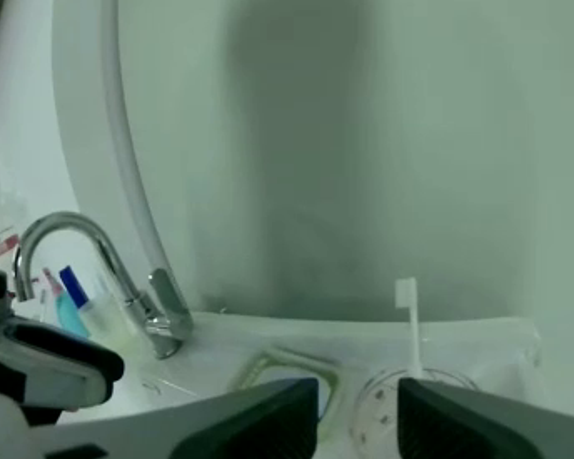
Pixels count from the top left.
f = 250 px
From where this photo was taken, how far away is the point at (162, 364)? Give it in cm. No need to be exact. 37cm.
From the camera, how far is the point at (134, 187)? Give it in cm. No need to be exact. 62cm.
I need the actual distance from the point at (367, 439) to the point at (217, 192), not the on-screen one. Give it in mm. 441mm.
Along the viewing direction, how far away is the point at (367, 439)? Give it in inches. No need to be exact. 7in.
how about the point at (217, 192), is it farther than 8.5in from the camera Yes.
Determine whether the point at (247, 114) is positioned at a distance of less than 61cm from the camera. Yes.
